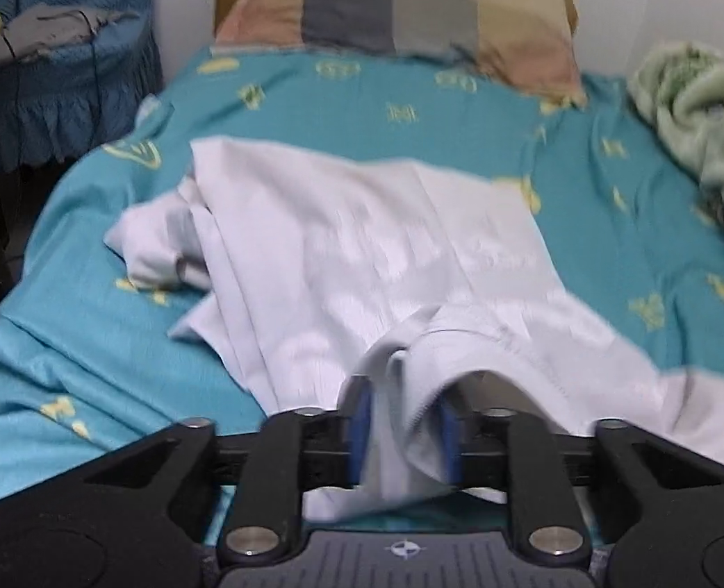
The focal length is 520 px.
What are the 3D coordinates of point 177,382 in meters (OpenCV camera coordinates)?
(-0.107, 0.052, 0.287)

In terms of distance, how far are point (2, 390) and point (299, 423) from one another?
0.27 metres

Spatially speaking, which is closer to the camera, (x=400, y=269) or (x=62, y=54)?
(x=400, y=269)

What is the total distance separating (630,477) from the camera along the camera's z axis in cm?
7.3

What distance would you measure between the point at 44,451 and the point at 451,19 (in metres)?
0.95

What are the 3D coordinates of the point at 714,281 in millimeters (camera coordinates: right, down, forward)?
(377, -9, 468)

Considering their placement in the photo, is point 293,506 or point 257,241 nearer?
point 293,506

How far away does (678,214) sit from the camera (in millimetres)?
570

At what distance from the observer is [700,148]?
24.67 inches

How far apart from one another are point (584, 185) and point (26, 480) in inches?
24.74

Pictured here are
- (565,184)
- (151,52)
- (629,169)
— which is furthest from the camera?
(151,52)

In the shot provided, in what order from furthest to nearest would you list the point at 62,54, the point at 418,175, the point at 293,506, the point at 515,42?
the point at 515,42
the point at 62,54
the point at 418,175
the point at 293,506

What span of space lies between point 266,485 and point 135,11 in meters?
1.26

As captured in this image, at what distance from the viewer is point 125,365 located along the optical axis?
0.944 feet

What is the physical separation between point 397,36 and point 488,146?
38.7cm

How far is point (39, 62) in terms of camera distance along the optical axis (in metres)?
0.73

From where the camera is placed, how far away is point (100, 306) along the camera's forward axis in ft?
1.06

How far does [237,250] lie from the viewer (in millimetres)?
312

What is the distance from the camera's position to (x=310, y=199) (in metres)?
0.34

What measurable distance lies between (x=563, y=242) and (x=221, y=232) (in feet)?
1.04

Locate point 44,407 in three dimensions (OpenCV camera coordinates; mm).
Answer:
(-181, 66, 252)

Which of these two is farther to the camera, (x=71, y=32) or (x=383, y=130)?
(x=71, y=32)

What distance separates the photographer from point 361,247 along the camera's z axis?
0.32 metres
